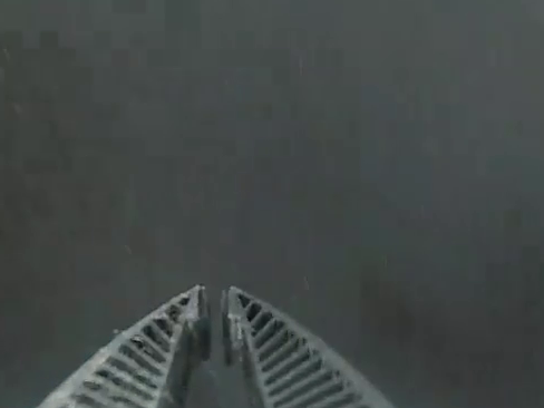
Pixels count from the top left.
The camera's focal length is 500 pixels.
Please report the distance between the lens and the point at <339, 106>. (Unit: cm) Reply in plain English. Somewhere near 30.1 centimeters.
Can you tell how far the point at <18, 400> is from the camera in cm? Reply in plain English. 22.0 centimeters.
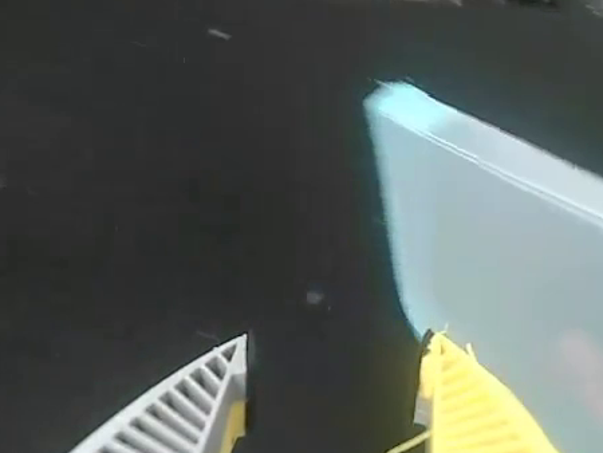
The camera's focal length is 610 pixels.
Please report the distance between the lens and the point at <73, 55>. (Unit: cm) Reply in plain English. Somewhere near 44.1 centimeters.
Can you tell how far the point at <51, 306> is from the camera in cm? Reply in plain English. 33.5 centimeters.
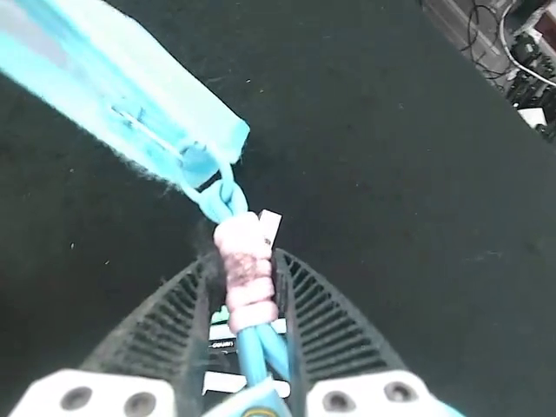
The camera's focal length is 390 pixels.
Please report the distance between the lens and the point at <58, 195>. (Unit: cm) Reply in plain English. Somewhere near 29.9 centimeters.
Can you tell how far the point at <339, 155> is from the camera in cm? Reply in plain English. 37.3 centimeters.
